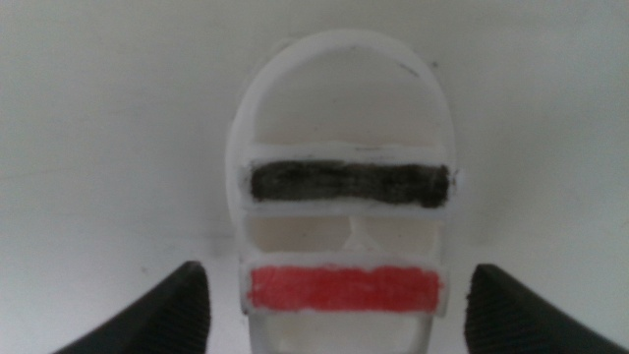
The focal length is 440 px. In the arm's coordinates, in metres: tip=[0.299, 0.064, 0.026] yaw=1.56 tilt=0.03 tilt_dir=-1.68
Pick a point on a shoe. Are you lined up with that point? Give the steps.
Shoe: pixel (342, 216)
Going straight down, the gripper lands at: (339, 294)
Gap right in the image ≈ 0.001 m
Gap up in the image ≈ 0.025 m
Image right, in the arm's axes = (cos(yaw), sin(yaw)) = (cos(1.56), sin(1.56)) = (0.011, 1.000)
Image up, in the arm's axes = (-sin(yaw), cos(yaw)) = (-1.000, 0.011)
Move = gap right × image right + gap up × image up = 0.001 × (0.011, 1.000) + 0.025 × (-1.000, 0.011) = (-0.025, 0.001) m
Target = tip + move = (0.299, 0.064) + (-0.025, 0.001) = (0.274, 0.065) m
Distance to move = √((-0.025)² + 0.001²) = 0.025 m
Lined up (within 0.02 m)? 0.025 ≥ 0.02, so no
